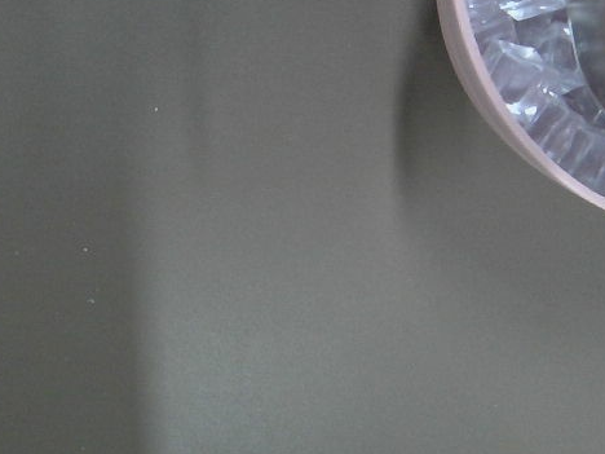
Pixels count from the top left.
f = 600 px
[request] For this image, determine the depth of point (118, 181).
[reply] 283 mm
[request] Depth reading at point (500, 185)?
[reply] 300 mm
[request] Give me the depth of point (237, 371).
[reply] 301 mm
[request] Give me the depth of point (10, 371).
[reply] 291 mm
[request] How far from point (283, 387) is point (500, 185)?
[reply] 149 mm
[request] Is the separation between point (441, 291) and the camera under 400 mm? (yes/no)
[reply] Yes
